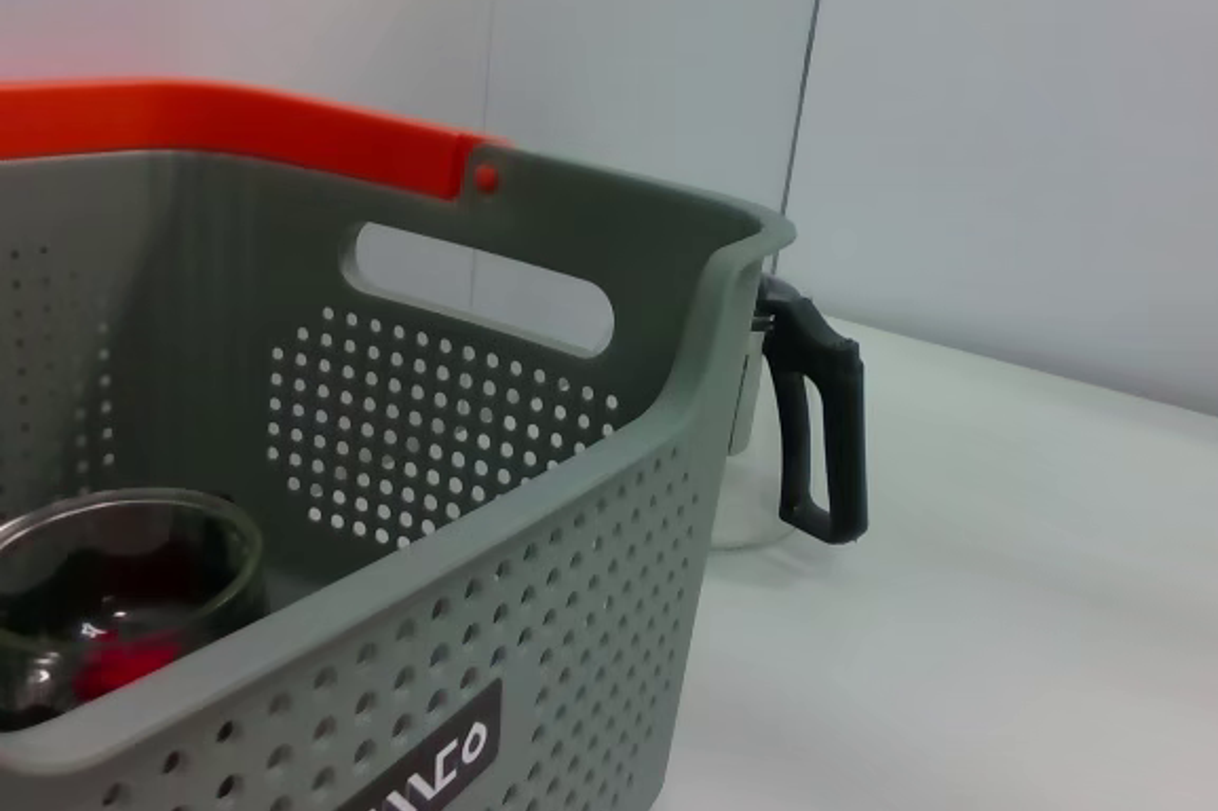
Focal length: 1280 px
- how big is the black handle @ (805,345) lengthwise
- It's 11.0 centimetres long.
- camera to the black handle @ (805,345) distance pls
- About 55.2 centimetres.
